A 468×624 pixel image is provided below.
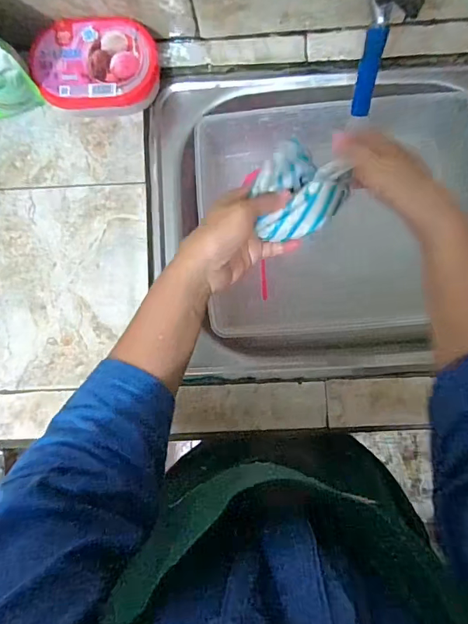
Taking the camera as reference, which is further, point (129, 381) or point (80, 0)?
point (80, 0)

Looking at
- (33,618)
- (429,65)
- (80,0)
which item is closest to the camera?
(33,618)

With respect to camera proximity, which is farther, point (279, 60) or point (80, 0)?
point (279, 60)

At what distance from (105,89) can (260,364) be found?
1.234ft

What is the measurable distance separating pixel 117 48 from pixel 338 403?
48.4 cm

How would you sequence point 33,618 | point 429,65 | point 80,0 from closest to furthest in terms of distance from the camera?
point 33,618 < point 80,0 < point 429,65

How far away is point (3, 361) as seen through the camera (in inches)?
21.10

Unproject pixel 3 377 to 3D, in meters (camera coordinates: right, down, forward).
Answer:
(-0.278, 0.080, 0.536)

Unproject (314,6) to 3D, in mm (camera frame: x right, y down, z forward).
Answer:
(92, -346, 486)

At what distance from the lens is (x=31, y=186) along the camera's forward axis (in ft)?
1.798

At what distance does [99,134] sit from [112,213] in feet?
0.334

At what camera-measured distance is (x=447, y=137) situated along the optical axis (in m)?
0.590

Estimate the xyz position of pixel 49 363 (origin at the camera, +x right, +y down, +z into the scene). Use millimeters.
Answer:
(-221, 62, 531)

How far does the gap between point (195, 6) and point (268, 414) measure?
0.471 m

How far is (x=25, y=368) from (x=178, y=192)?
287mm

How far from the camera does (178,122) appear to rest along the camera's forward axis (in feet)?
1.854

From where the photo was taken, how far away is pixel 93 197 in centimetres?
54.4

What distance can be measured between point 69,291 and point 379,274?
16.88 inches

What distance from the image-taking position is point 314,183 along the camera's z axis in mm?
404

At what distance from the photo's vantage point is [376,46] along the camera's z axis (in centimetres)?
36.2

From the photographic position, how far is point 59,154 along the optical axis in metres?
0.547

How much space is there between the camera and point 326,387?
20.34 inches

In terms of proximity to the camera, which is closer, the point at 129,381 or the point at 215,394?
the point at 129,381
